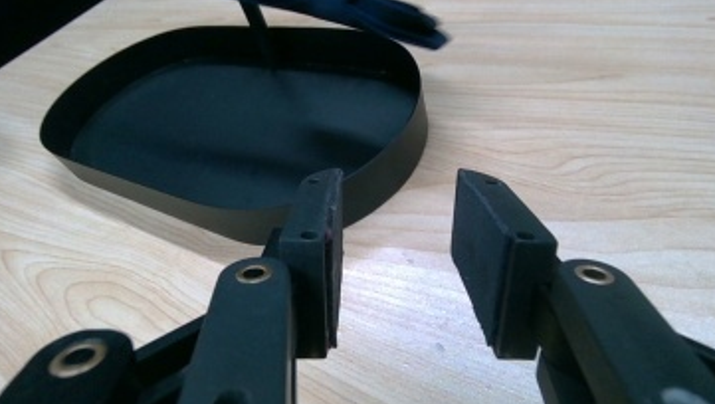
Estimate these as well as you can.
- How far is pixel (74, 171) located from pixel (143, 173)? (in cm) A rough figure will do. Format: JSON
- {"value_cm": 5}
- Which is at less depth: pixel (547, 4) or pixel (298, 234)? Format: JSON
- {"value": "pixel (298, 234)"}
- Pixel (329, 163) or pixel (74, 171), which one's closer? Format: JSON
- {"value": "pixel (329, 163)"}
